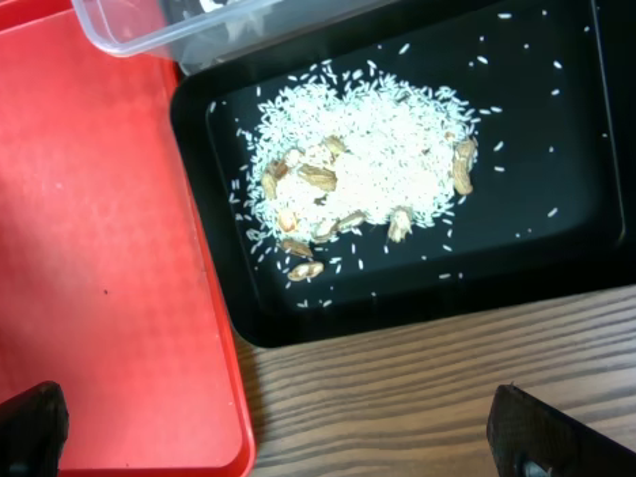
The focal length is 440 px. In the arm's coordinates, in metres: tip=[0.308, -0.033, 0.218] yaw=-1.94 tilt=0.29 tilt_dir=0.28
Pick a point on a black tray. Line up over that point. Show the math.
Black tray: at (609, 243)
Going straight down, the gripper lands at: (334, 231)
Error right in the picture: about 0.175 m
Error up in the picture: about -0.002 m
Picture right, in the arm's axes = (cos(yaw), sin(yaw)) = (cos(-1.94), sin(-1.94)) = (-0.361, -0.933)
Picture up, in the arm's axes = (-sin(yaw), cos(yaw)) = (0.933, -0.361)
Move = error right * picture right + error up * picture up = 0.175 * (-0.361, -0.933) + (-0.002) * (0.933, -0.361) = (-0.065, -0.163) m
New position = tip + move = (0.308, -0.033) + (-0.065, -0.163) = (0.243, -0.196) m
Distance to move = sqrt((-0.065)^2 + (-0.163)^2) = 0.175 m
Lined up to begin with (within 0.02 m)? 0.175 >= 0.02, so no
